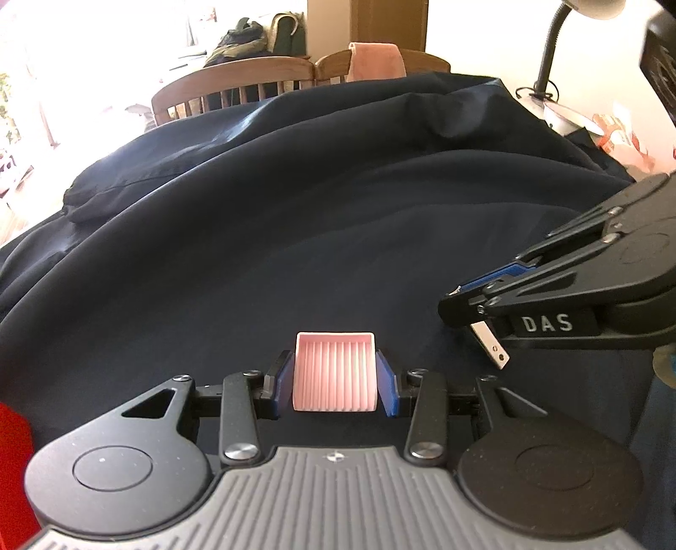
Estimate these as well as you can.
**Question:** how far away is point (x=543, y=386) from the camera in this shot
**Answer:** Approximately 15.5 cm.

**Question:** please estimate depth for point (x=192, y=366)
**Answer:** Approximately 17.1 cm.

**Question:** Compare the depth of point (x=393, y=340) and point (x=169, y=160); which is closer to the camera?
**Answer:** Point (x=393, y=340).

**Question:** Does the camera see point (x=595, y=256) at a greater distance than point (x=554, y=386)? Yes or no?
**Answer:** No.

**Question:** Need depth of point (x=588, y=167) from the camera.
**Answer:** Approximately 25.9 cm.

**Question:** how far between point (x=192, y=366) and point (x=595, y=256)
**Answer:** Approximately 20.6 cm.

